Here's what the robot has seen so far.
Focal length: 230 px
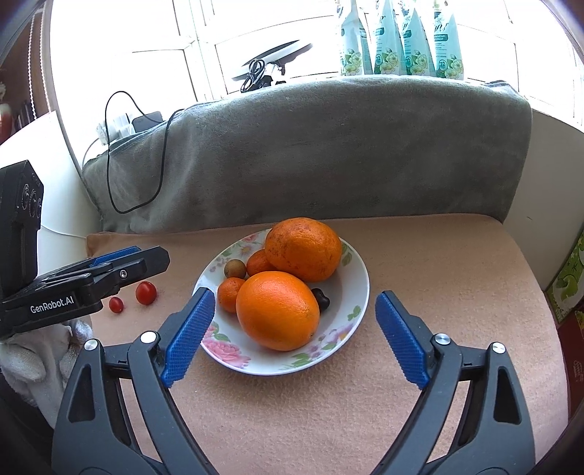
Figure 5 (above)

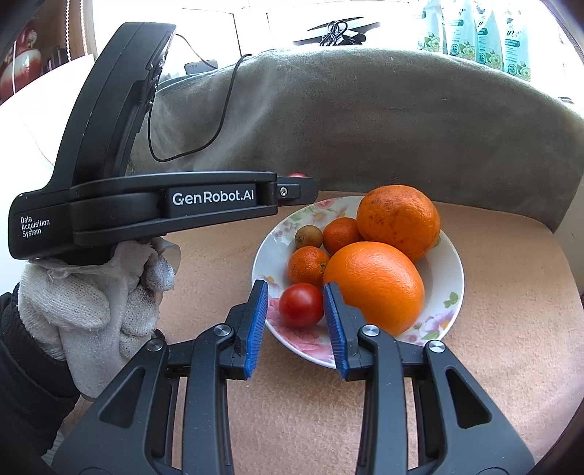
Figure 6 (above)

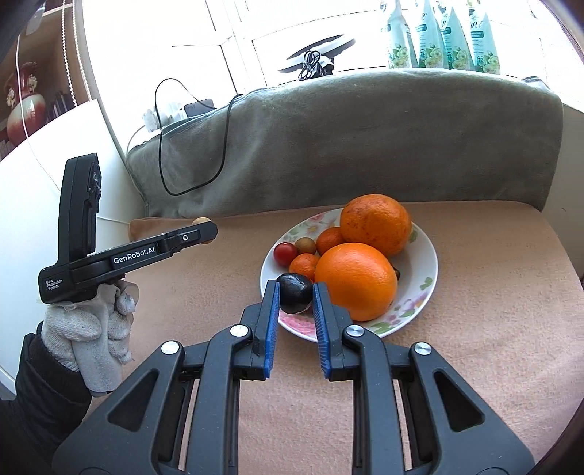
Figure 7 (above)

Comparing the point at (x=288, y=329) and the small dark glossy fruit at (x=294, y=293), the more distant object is the point at (x=288, y=329).
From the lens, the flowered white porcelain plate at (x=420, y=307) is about 149 mm away.
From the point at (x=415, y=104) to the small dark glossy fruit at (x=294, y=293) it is 234 mm.
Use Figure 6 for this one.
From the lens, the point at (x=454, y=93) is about 146 mm away.
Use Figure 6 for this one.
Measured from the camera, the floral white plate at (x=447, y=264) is 159 mm away.
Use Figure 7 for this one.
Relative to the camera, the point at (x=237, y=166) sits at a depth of 314 mm.
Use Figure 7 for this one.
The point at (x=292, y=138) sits 260 mm from the camera.
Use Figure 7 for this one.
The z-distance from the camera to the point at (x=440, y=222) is 241 mm.
